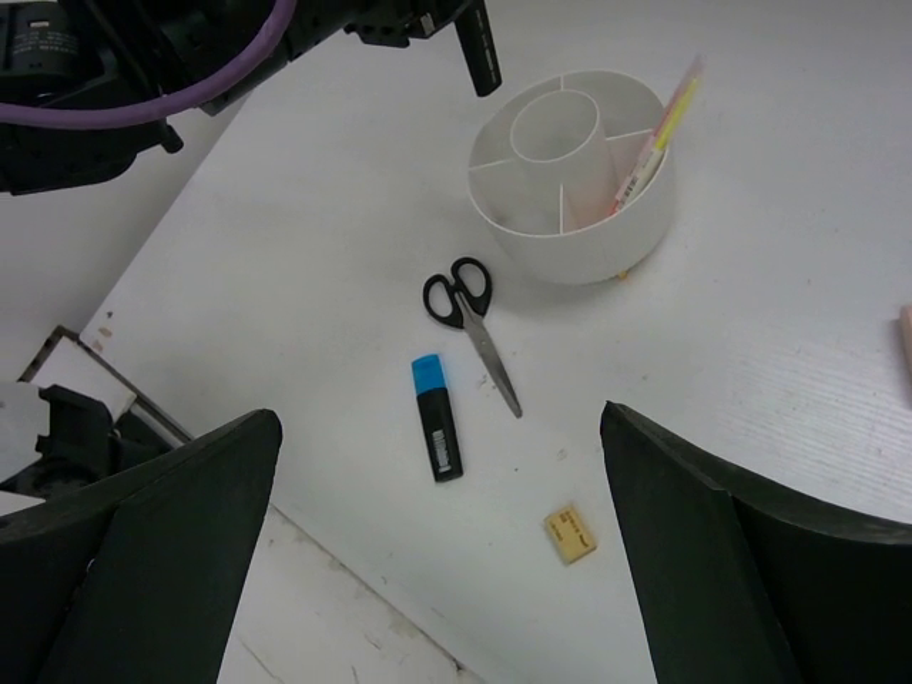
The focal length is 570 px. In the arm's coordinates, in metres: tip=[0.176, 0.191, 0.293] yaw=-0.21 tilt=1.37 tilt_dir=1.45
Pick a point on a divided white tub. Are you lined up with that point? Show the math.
Divided white tub: pixel (570, 228)
Spot straight below the gripper: (613, 548)
Error right in the image: about 0.011 m (as if seen from straight overhead; perspective puts the point's pixel left of the landing spot)
Error up in the image: about 0.203 m
Image right, in the arm's axes = (cos(yaw), sin(yaw)) = (cos(-0.21), sin(-0.21)) = (0.978, -0.208)
Image up, in the arm's axes = (-sin(yaw), cos(yaw)) = (0.208, 0.978)
Move = error right * image right + error up * image up = 0.011 * (0.978, -0.208) + 0.203 * (0.208, 0.978) = (0.053, 0.196) m
Goal = tip + move = (0.176, 0.191) + (0.053, 0.196) = (0.229, 0.387) m
Length of the move = sqrt(0.053^2 + 0.196^2) = 0.203 m
Lined up (within 0.02 m)? 0.203 >= 0.02, so no
